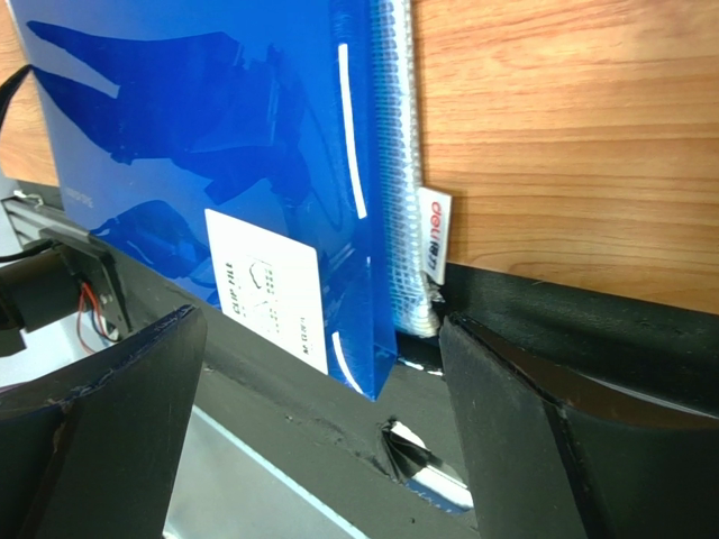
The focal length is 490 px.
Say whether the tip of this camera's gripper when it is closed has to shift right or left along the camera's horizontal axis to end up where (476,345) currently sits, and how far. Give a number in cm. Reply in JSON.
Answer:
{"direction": "right", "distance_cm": 3.9}

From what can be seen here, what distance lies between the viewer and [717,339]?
0.359 feet

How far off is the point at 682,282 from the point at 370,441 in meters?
0.141

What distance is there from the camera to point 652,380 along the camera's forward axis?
0.407 ft

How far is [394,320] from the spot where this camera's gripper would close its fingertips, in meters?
0.027

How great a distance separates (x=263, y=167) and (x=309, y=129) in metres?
0.031

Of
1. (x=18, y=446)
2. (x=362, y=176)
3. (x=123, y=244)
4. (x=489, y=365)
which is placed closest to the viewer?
(x=18, y=446)

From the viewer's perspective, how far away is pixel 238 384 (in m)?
0.279

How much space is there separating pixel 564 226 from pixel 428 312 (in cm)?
5.1

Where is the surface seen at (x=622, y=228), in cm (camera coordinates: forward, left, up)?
(10.6, -5.5, 0.9)

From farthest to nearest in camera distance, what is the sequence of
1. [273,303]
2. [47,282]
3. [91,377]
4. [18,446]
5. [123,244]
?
[47,282] > [123,244] > [273,303] > [91,377] > [18,446]

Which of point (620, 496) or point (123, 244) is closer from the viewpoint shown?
point (620, 496)

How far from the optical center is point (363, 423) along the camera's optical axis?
0.207m

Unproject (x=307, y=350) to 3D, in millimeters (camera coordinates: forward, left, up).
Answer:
(194, 21, -33)

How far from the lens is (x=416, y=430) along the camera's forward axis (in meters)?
0.183

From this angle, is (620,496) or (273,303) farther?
(273,303)

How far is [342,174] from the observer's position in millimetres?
152

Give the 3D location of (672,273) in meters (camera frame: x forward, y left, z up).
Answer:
(0.103, -0.064, -0.001)

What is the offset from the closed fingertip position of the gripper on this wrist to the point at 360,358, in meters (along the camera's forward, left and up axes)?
(0.025, -0.012, -0.015)

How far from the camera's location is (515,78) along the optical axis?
10.8 centimetres

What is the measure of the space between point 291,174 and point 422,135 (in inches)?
2.23

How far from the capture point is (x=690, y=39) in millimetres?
86

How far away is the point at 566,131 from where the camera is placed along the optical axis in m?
0.105

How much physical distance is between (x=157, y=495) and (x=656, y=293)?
4.69 inches

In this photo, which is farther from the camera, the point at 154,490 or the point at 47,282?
the point at 47,282

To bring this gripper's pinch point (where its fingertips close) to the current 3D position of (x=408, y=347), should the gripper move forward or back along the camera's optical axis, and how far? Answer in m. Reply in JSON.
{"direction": "forward", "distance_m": 0.020}
